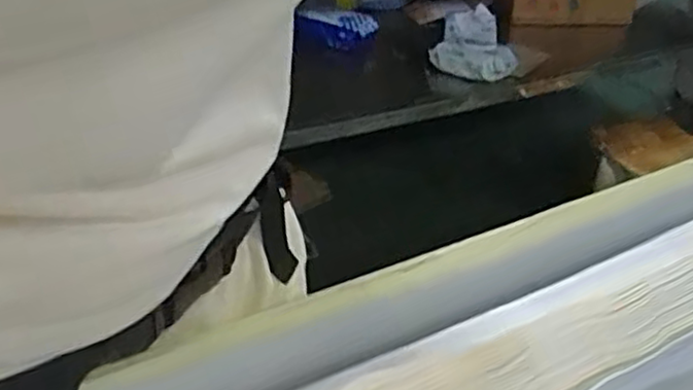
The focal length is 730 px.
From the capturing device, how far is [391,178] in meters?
2.146

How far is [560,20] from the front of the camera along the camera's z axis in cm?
187.2

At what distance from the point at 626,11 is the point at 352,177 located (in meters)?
0.885

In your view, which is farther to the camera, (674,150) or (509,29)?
(509,29)

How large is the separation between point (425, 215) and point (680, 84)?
90.1 cm

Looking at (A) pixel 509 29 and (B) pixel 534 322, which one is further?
(A) pixel 509 29

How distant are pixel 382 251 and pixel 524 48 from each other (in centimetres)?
69.2

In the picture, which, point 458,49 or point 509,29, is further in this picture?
point 509,29

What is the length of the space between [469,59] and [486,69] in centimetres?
4.9

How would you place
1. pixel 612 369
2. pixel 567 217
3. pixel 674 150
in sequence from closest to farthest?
pixel 612 369, pixel 567 217, pixel 674 150

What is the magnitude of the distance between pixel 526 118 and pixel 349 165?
532 millimetres

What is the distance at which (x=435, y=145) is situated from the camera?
2138 millimetres

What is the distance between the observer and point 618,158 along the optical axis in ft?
5.508

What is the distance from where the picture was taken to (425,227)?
2.078 metres

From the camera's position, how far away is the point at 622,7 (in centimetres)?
184.8

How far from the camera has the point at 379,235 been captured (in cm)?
210.7

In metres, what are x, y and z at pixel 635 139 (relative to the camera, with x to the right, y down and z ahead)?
(0.673, -0.129, 1.656)

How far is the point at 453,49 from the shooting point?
1.673 metres

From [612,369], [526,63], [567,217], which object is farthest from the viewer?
[526,63]

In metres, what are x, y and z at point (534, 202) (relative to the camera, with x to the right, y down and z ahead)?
(0.495, 0.019, 1.884)

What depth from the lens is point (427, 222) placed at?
2075 millimetres

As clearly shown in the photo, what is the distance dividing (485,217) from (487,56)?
20.01 inches

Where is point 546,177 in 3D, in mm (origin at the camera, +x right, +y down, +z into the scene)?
(525, -46, 1881)
